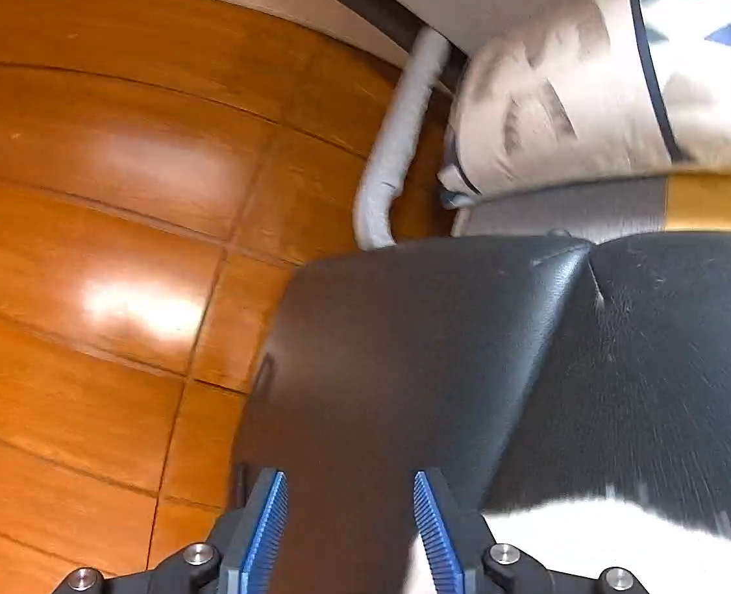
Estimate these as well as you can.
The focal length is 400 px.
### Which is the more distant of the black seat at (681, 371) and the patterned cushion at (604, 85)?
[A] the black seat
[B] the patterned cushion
[B] the patterned cushion

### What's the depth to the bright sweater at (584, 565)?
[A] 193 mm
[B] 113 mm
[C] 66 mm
[B] 113 mm

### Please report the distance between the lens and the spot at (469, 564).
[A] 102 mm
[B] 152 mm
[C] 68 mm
[C] 68 mm

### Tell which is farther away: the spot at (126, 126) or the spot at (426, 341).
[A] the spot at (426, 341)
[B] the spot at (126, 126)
[B] the spot at (126, 126)

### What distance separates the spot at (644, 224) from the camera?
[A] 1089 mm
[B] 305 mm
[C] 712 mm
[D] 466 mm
[B] 305 mm

